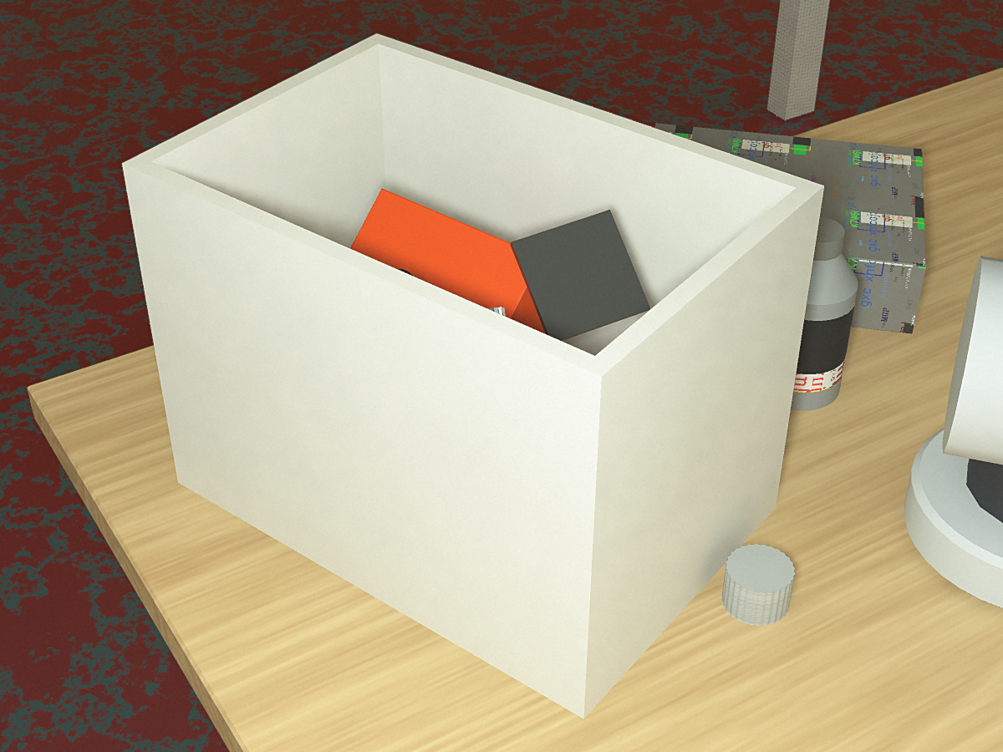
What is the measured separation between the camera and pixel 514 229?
2.920ft

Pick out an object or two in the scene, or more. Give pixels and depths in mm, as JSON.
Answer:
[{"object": "tile", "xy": [580, 276], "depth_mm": 764}]

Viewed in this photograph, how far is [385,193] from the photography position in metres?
0.816

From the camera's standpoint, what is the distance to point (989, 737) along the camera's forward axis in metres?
0.749

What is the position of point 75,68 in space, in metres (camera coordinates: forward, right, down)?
(3.286, -0.942, -0.680)

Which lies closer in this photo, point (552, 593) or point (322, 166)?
point (552, 593)

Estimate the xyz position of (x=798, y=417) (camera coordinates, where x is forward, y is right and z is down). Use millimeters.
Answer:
(953, 191, 27)

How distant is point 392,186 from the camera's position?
3.082 feet

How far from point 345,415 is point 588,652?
0.559 ft

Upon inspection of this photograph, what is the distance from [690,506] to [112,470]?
366mm

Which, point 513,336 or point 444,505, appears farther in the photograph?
point 444,505

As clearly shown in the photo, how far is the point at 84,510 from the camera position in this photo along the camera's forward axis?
2.141 metres

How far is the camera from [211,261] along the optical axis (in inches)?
30.01

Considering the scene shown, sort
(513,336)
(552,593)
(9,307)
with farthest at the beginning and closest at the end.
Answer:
(9,307) → (552,593) → (513,336)

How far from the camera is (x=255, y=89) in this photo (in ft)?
10.517

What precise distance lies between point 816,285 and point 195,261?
377 mm

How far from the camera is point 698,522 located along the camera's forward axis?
0.786m

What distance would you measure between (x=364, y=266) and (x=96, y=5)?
3.122m
